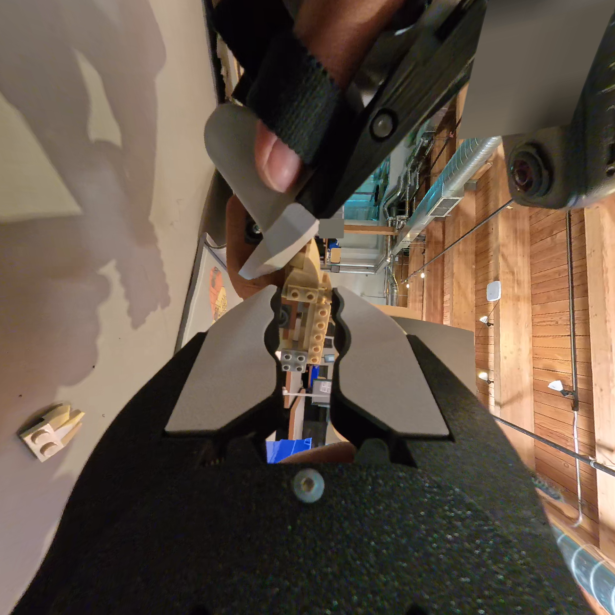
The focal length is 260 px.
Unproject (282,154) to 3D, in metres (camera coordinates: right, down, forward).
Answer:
(-0.009, -0.053, 0.090)

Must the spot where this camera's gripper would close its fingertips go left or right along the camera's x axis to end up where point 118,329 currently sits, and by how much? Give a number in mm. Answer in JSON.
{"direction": "left", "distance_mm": 110}

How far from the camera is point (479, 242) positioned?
4488 millimetres

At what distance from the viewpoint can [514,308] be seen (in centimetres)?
323.8

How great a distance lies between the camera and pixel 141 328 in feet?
0.555

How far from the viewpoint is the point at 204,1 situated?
0.217 m

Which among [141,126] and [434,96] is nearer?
[434,96]

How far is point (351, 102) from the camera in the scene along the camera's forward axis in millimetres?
85

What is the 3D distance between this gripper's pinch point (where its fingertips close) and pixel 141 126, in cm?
14.4

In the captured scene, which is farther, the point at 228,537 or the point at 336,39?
the point at 336,39

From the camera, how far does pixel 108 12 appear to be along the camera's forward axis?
132mm

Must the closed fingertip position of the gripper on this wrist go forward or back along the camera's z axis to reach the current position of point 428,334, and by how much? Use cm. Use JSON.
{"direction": "forward", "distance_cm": 55.8}

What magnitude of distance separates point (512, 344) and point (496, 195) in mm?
1984

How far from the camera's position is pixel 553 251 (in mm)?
2951

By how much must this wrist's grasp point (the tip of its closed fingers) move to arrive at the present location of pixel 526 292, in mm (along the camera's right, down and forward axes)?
(2762, -174, 3106)

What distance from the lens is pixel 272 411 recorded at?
0.234 ft

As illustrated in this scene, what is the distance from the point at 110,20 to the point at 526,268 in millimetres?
4287

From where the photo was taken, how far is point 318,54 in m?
0.075

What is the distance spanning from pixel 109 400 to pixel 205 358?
0.109 meters

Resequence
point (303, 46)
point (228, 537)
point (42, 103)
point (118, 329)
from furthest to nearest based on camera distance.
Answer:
point (118, 329), point (42, 103), point (303, 46), point (228, 537)

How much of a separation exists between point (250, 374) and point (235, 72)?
0.309m

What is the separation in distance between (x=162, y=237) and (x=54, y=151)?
0.244 feet

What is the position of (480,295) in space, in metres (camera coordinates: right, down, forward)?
(2.925, -0.208, 4.351)

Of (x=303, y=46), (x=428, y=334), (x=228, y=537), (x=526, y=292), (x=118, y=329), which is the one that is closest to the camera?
(x=228, y=537)

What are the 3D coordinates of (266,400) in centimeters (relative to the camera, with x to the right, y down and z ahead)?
(-1.1, 2.5, 7.0)

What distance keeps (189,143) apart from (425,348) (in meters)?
0.233
